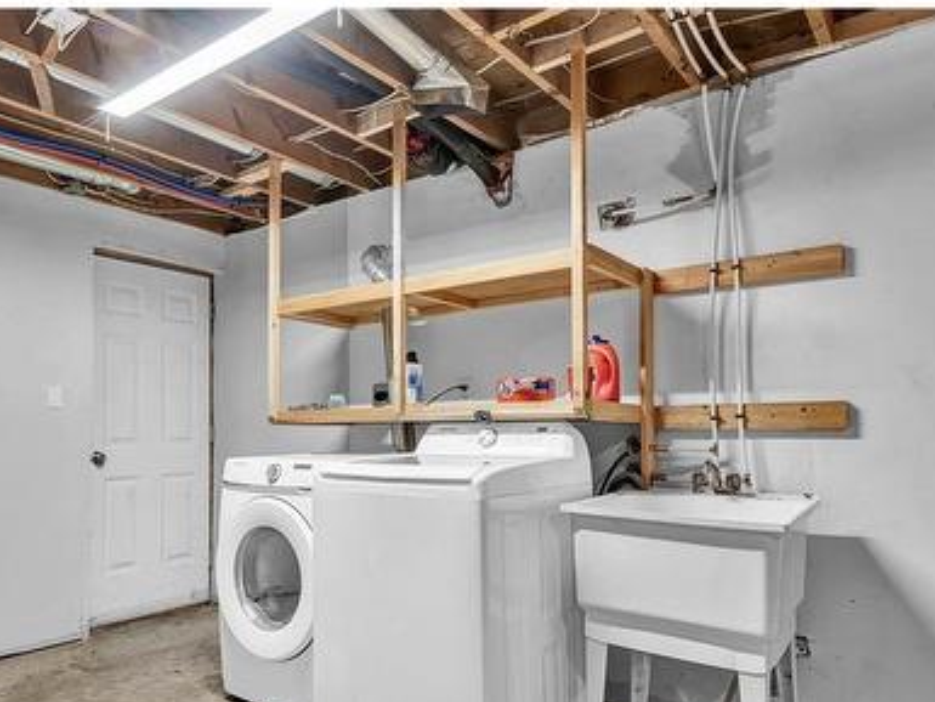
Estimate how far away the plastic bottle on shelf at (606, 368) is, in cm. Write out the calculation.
Edge pixels: (601, 335), (603, 402)
Physical size ≈ 24.3 cm
Size in the image = √((603 - 601)² + (402 - 335)²) = 67 px
Focal length ≈ 660 px
Depth = focal length × physical size / size in the image = 660 × 24.3 / 67 = 239.4 cm
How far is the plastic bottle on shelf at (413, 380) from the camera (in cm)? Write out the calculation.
Edge pixels: (413, 350), (415, 403)
Physical size ≈ 22.1 cm
Size in the image = √((415 - 413)² + (403 - 350)²) = 53 px
Depth = focal length × physical size / size in the image = 660 × 22.1 / 53 = 275.2 cm
